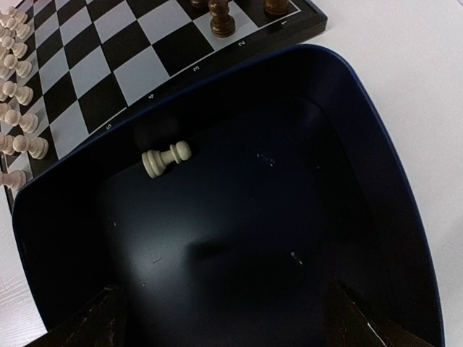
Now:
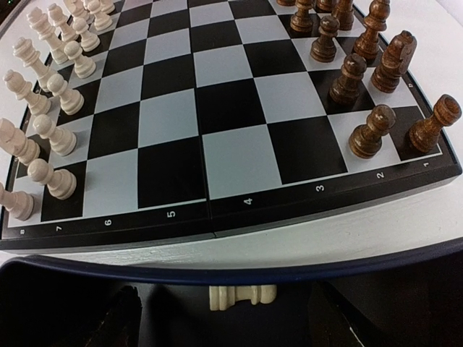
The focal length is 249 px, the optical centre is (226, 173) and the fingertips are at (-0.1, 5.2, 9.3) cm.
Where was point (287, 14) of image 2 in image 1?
out of view
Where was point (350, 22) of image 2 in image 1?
out of view
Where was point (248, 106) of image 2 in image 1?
[137, 39]
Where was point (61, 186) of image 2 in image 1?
[38, 148]
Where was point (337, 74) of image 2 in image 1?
out of view
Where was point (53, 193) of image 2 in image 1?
[34, 156]
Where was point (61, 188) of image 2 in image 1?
[39, 149]
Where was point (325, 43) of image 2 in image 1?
out of view
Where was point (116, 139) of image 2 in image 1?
[63, 102]
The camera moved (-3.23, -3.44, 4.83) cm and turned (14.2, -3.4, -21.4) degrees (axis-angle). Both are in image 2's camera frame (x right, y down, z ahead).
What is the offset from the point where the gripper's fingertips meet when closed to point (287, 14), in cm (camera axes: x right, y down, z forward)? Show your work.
In image 1: out of view, so can't triangulate
Depth by eye ≈ 15.3 cm
Right of the camera ≈ 4.5 cm
Down from the camera ≈ -11.7 cm
From the fingertips = (right, down, depth) - fingertips = (4.5, -11.7, 15.3) - (-0.1, 5.2, 9.3) = (4.6, -16.9, 6.0) cm
Between the fingers? no
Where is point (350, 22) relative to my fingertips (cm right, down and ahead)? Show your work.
In image 1: out of view, so can't triangulate
Depth by eye ≈ 13.7 cm
Right of the camera ≈ 8.7 cm
Down from the camera ≈ -10.6 cm
From the fingertips = (right, down, depth) - fingertips = (8.7, -10.6, 13.7) - (-0.1, 5.2, 9.3) = (8.8, -15.8, 4.4) cm
Between the fingers? no
